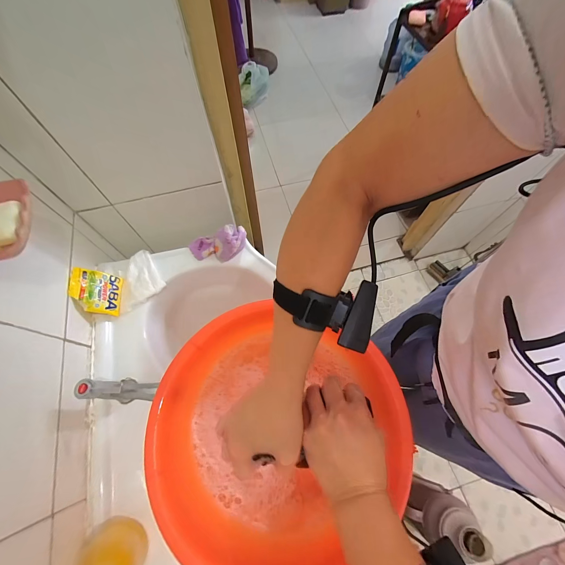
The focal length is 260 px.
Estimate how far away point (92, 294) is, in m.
0.523
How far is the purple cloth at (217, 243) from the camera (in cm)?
61.1
